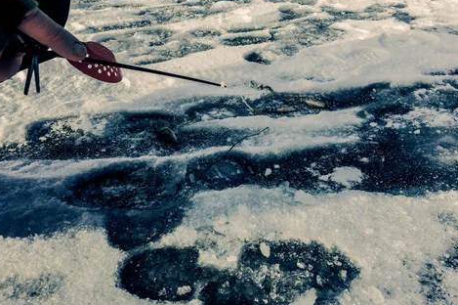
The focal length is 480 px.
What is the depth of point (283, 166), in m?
0.585
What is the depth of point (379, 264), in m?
0.458
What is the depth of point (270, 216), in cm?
50.9
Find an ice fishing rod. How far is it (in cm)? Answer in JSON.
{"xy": [94, 65], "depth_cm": 53.8}
